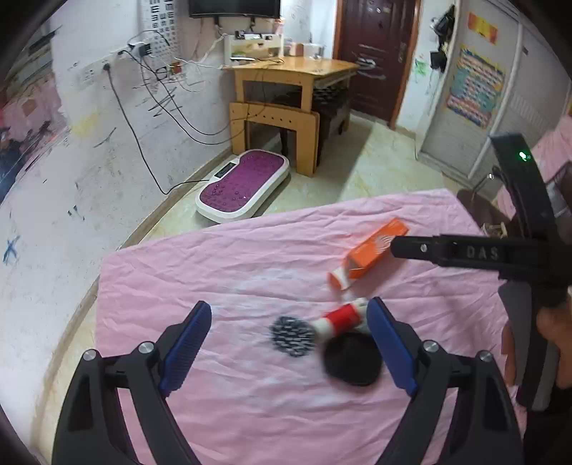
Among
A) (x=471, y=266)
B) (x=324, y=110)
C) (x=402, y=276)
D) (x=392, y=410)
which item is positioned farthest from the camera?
(x=324, y=110)

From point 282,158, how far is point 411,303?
4.487 feet

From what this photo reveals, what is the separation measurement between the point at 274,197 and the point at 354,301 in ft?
4.008

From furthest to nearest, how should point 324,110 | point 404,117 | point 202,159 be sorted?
point 404,117 → point 202,159 → point 324,110

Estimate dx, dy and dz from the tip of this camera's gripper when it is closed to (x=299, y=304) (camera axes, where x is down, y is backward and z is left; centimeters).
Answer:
(2.2, -7.2, -1.1)

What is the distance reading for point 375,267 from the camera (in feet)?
0.749

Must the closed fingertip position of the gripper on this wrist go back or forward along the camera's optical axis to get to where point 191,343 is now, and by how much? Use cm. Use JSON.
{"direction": "back", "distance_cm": 4.6}

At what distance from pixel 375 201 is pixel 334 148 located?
1.681 m

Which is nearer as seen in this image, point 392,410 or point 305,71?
point 392,410

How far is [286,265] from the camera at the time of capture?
226 mm

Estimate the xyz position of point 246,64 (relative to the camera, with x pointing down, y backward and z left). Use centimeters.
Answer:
(-116.2, -104.9, 26.4)

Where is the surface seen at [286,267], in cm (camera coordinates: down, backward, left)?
(2.3, -22.6, 0.1)

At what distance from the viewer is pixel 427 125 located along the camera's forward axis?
5.039 feet

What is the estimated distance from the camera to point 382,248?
216mm

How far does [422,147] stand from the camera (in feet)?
5.630

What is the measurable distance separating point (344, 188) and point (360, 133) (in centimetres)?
101.5

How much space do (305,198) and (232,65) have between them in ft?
3.409

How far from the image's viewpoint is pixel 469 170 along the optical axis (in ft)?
5.094

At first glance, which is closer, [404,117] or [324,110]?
[324,110]

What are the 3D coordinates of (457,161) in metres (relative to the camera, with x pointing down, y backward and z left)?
(-0.830, -1.574, -1.686)

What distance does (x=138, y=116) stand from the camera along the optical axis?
0.763 metres

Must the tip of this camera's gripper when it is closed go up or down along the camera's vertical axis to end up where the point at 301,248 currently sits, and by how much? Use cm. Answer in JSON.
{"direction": "up", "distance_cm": 3.1}

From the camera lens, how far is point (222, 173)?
50.97 inches

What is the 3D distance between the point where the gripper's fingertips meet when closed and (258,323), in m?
0.075

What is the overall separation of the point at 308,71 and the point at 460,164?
5.702 feet

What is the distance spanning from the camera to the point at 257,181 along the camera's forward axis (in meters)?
1.254

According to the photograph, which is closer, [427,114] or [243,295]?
[243,295]
